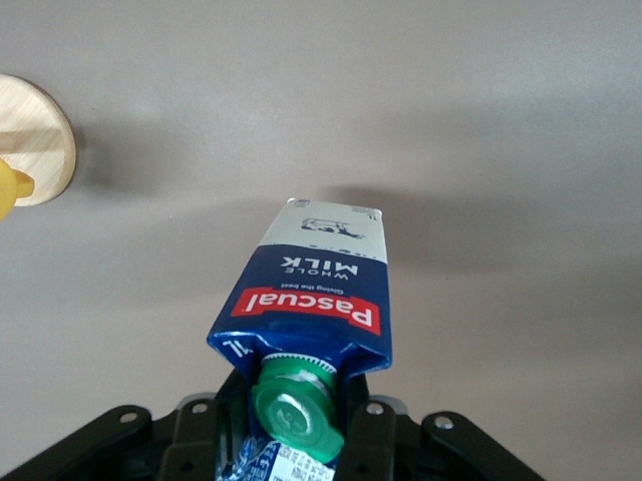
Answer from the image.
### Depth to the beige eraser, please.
I can't find the beige eraser in this picture.

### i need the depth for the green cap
It's about 12.9 centimeters away.

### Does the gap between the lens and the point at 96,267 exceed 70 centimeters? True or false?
false

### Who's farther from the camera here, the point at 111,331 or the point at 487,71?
The point at 111,331, I'd say.

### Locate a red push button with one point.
There isn't a red push button in this view.

